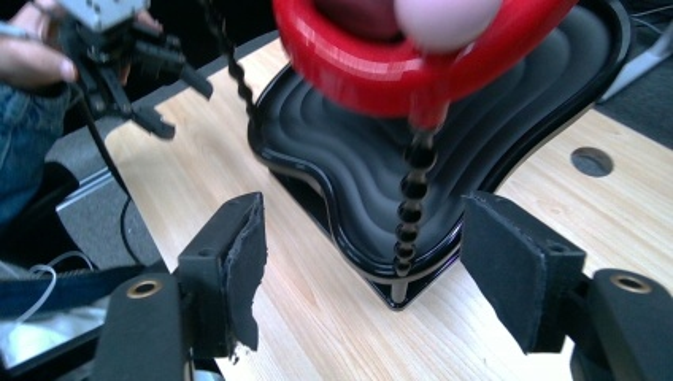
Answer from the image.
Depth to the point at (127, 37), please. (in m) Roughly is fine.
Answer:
0.35
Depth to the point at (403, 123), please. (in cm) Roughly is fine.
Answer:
34
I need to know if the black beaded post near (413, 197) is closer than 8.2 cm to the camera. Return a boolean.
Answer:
false
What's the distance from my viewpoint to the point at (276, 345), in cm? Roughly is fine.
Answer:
38
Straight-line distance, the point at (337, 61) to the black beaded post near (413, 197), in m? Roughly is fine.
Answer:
0.09
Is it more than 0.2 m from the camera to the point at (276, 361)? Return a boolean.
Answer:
true
